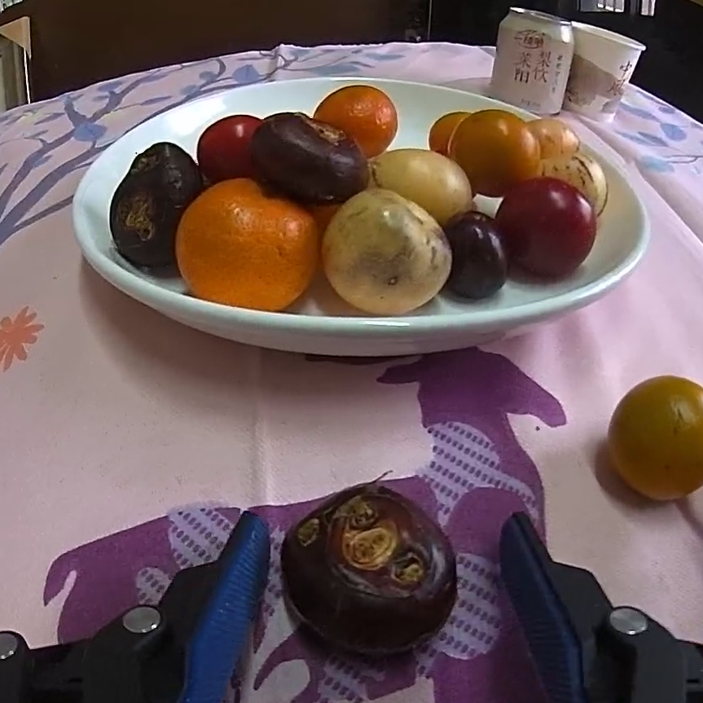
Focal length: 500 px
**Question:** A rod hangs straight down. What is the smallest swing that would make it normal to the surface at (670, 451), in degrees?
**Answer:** 48°.

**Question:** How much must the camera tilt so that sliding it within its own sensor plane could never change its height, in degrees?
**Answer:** 43°.

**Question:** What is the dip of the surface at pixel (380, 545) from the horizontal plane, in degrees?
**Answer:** 3°.

